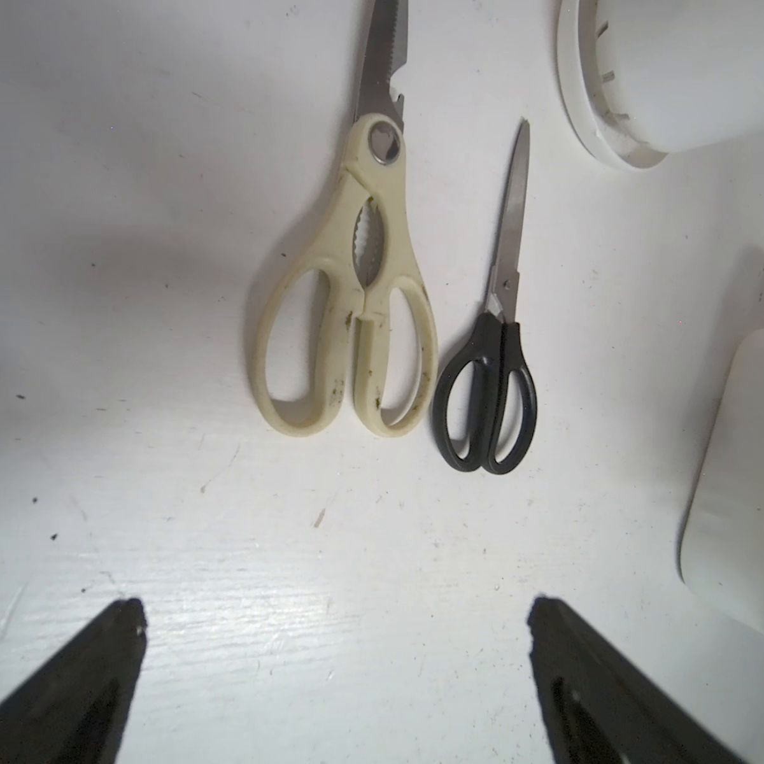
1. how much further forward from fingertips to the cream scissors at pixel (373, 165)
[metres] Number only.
0.122
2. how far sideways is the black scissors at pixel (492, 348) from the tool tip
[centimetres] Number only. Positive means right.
7.5
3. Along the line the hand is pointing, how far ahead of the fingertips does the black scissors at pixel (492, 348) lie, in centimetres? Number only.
13.1
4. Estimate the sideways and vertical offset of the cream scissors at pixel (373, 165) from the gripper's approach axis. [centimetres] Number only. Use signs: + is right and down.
(1.3, -8.0)
